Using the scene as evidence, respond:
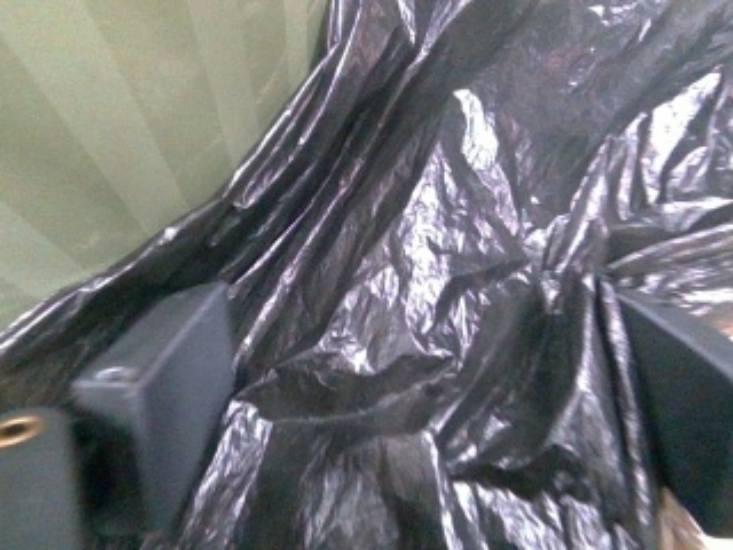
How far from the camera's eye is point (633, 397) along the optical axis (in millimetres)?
80

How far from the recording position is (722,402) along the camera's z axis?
0.065 m

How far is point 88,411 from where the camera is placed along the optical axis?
5.8 cm

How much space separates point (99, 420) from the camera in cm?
5.8

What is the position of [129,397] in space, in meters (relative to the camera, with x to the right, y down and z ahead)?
(-0.028, 0.014, 0.058)

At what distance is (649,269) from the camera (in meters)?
0.096

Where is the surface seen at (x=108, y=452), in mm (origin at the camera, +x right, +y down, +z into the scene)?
(-31, 21, 59)

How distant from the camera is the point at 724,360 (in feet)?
0.221

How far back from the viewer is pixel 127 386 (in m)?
0.058

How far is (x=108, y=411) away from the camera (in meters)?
0.058

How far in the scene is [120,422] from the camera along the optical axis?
58 mm
